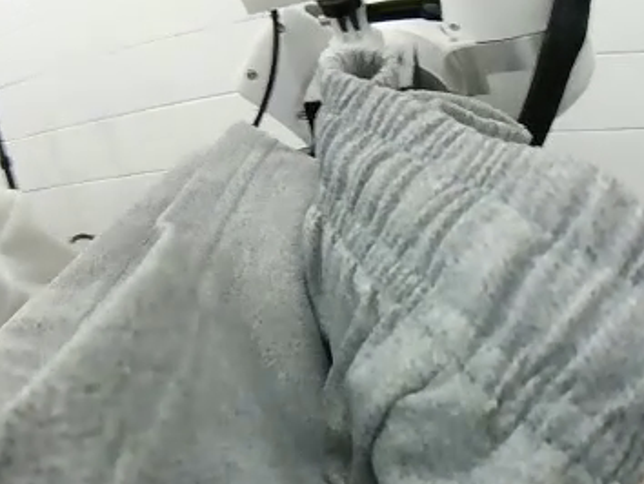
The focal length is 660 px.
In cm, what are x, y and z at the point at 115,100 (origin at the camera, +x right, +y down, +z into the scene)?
(-61.4, -43.5, 189.1)

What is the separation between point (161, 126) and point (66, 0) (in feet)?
1.636

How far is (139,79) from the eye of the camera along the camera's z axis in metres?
1.850

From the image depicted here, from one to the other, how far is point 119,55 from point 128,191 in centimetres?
43.1

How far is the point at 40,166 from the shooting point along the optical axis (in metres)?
2.056

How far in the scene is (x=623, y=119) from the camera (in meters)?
1.539

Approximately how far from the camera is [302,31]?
31.2 cm

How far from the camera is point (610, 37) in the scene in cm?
147.4

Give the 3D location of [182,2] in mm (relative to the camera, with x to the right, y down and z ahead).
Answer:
(-377, -673, 1728)

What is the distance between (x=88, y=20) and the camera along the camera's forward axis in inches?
71.39

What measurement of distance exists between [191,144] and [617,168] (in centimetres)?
118.0

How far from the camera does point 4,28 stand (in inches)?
74.18

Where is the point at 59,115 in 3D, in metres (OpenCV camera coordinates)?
(-0.829, -0.419, 1.964)

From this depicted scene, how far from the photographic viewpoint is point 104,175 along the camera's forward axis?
2004mm

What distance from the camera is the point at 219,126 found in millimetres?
1838
